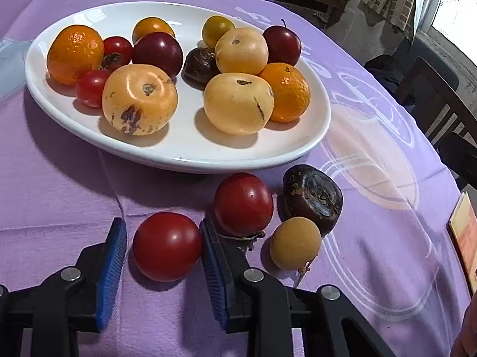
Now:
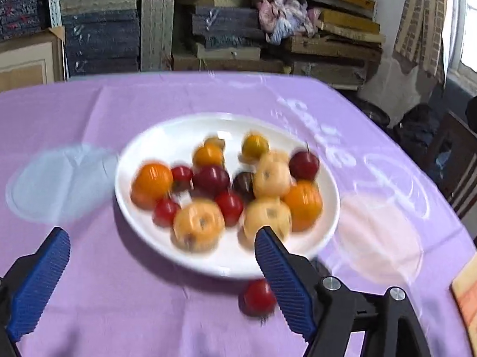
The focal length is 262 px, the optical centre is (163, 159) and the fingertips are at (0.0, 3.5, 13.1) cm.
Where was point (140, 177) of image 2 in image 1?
[58, 41]
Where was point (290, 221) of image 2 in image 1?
[272, 96]
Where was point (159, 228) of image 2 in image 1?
[83, 111]
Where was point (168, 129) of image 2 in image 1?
[104, 9]
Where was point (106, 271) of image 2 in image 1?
[3, 176]
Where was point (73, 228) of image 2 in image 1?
out of view
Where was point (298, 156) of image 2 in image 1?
[275, 30]
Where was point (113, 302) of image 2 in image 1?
[11, 220]
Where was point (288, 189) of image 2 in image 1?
[265, 63]
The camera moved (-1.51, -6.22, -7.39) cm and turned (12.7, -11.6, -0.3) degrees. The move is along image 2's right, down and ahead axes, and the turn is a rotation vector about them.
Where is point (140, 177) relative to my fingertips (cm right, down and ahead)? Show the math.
In image 1: (58, 41)
Lens distortion: too large to triangulate
Depth by eye ≈ 25.8 cm
Right of the camera = (x - centre x) * depth / focal length = (140 - 163) * 25.8 / 262 = -2.3 cm
Down from the camera = (y - centre y) * depth / focal length = (177 - 159) * 25.8 / 262 = 1.8 cm
Offset = (right, down, depth) - fingertips = (-2.3, 1.8, 25.8) - (0.0, 3.5, 13.1) = (-2.3, -1.7, 12.7) cm
Between the fingers? no
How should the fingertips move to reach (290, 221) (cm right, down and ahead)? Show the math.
In image 1: (272, 96)
Lens distortion: too large to triangulate
Depth by eye ≈ 21.4 cm
Right of the camera ≈ 11.6 cm
Down from the camera ≈ 5.7 cm
Offset = (right, down, depth) - fingertips = (11.6, 5.7, 21.4) - (0.0, 3.5, 13.1) = (11.6, 2.2, 8.3) cm
Between the fingers? no
